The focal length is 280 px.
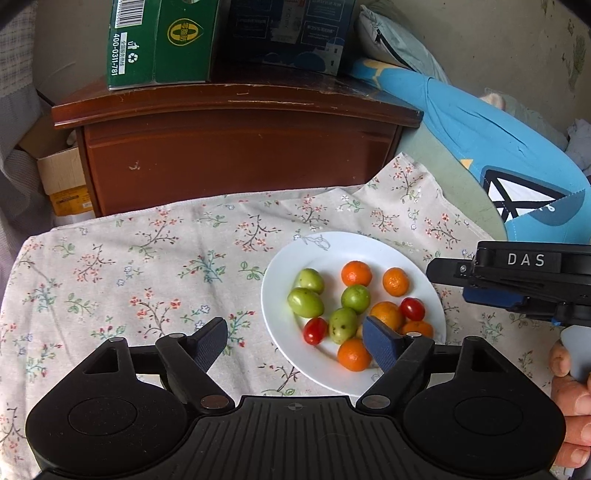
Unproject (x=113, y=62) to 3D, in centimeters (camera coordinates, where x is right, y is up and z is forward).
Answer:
(-18.7, 19.7, 18.2)

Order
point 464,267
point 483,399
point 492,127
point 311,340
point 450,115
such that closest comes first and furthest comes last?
point 483,399, point 464,267, point 311,340, point 492,127, point 450,115

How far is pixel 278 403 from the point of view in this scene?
0.061 m

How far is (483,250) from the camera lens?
122 millimetres

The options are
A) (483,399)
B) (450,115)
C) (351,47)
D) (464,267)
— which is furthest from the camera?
(351,47)

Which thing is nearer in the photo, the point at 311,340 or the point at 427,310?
the point at 311,340

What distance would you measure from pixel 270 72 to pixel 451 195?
31.7 cm

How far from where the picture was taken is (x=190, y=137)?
0.286m

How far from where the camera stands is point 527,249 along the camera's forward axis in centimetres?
10.4

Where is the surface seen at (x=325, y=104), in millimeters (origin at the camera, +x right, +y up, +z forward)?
(35, 183, 299)

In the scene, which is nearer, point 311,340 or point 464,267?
point 464,267

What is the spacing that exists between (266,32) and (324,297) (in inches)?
19.39

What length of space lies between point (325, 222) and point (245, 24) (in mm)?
425

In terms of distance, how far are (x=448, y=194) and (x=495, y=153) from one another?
0.321 feet

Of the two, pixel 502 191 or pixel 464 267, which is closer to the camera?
pixel 464 267

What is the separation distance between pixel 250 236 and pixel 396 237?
21.2cm

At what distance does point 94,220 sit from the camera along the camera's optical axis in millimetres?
293

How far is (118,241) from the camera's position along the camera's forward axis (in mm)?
283

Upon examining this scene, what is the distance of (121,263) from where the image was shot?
0.267m

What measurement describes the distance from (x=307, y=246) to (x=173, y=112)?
220mm

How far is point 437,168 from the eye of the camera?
350 mm

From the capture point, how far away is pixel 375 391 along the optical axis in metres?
0.065

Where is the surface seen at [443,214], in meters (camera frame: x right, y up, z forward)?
(0.198, 0.054, 0.331)
